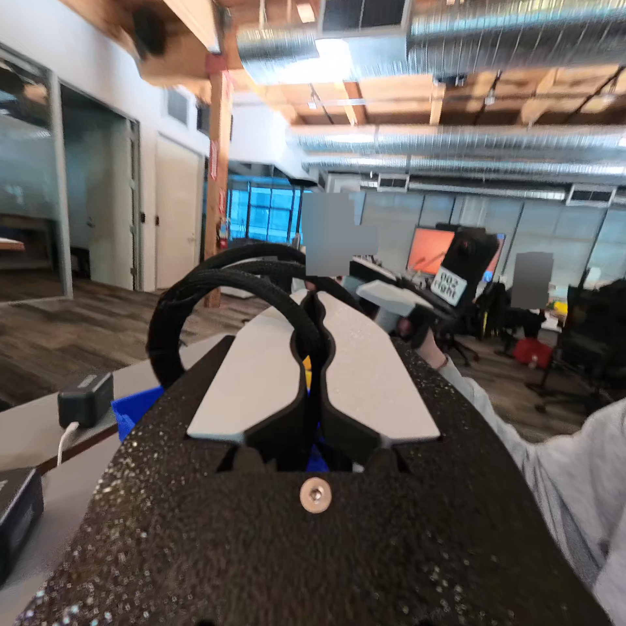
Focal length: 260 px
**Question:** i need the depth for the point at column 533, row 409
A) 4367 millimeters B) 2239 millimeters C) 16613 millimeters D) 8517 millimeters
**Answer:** B

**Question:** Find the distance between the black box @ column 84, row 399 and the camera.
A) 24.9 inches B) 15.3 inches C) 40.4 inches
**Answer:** B

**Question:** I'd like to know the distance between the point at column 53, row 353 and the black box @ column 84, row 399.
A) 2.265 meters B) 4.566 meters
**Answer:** A

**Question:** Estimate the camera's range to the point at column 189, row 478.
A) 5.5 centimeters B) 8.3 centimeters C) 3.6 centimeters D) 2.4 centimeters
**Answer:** A

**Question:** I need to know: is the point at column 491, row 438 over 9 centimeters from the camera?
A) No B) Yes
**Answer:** A

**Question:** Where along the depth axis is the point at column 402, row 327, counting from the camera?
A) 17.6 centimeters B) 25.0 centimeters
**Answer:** B

